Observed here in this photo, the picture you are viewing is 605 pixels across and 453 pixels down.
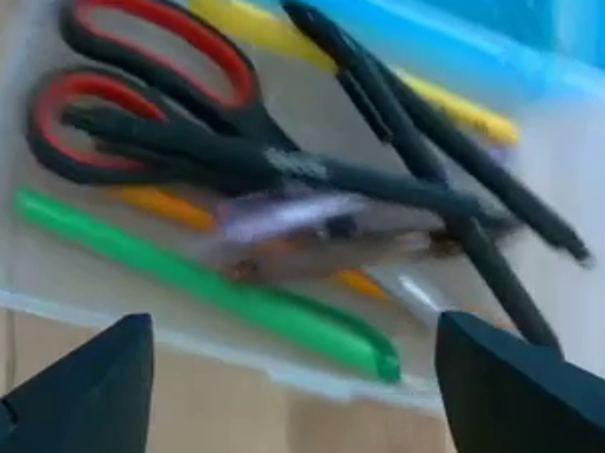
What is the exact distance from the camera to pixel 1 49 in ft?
0.68

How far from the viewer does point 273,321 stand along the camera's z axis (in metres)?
0.21

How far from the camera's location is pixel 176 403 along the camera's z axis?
204 mm

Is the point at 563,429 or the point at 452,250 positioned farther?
the point at 452,250

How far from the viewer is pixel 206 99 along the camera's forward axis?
8.47 inches

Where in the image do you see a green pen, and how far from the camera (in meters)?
(210, 288), 0.206 meters

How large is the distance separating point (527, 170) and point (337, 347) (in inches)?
4.61

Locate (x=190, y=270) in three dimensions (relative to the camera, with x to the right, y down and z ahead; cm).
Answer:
(-3.5, 1.4, 20.5)

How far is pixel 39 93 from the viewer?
0.19m

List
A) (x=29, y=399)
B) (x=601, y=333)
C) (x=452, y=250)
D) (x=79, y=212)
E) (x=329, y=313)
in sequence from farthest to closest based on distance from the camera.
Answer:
1. (x=601, y=333)
2. (x=452, y=250)
3. (x=329, y=313)
4. (x=79, y=212)
5. (x=29, y=399)

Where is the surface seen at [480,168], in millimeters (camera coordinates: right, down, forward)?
(64, -21, 243)

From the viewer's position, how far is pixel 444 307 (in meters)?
0.24

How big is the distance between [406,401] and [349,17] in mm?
137

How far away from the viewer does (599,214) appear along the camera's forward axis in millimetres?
289

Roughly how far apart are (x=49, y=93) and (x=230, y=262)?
7.6 centimetres

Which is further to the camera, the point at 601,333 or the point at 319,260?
the point at 601,333

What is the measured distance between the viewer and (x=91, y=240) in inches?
7.74

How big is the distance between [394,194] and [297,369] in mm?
67
